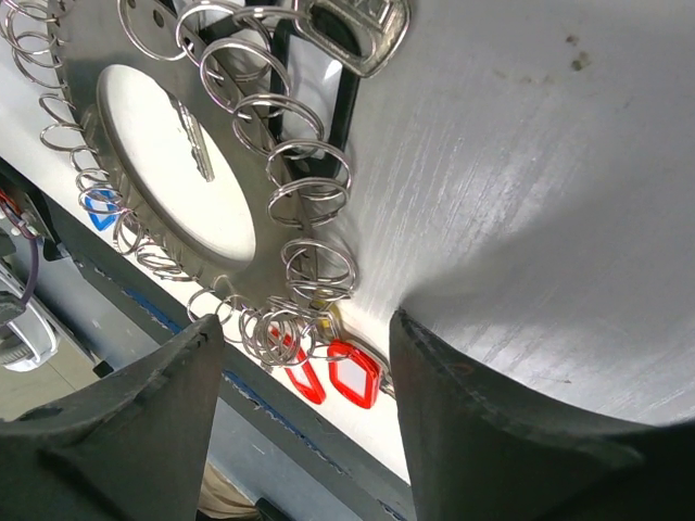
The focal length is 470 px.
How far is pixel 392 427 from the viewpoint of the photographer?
205 millimetres

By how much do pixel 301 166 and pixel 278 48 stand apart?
0.032 meters

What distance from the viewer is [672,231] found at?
0.085 meters

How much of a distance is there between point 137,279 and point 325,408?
0.549 feet

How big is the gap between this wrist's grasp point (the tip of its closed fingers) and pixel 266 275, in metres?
0.039

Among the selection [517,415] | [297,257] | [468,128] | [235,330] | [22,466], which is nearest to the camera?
[22,466]

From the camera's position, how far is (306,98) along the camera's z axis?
0.116 m

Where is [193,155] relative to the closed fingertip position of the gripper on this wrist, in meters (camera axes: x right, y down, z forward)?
(-0.041, -0.056, 0.013)

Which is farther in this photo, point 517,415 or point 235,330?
point 235,330

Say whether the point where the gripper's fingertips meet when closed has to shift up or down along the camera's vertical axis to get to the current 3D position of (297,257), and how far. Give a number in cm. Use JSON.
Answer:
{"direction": "up", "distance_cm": 2.0}

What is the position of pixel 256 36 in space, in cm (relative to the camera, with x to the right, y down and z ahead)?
(-2.2, -5.4, 11.2)

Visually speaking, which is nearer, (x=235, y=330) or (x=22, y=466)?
(x=22, y=466)

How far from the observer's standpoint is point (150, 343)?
16.70 inches

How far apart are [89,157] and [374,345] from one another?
17.7cm

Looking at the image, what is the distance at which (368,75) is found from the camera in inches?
3.94

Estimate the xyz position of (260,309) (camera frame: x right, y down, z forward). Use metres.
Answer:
(-0.039, 0.022, 0.207)

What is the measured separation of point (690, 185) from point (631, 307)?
0.030 m

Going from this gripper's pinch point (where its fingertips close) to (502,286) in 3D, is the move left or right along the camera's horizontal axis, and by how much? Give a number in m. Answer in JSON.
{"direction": "right", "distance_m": 0.050}

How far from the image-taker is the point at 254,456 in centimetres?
44.2

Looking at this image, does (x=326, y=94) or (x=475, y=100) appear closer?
(x=475, y=100)

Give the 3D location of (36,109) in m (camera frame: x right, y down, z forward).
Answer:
(-0.166, -0.081, 0.236)

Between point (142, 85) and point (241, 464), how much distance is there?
0.467 m

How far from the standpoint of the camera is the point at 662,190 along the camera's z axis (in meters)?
0.082

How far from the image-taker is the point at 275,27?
0.107 metres

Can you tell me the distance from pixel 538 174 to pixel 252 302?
142mm

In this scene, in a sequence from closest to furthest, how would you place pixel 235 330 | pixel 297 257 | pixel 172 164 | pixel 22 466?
1. pixel 22 466
2. pixel 297 257
3. pixel 172 164
4. pixel 235 330

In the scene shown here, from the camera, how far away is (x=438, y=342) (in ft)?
0.379
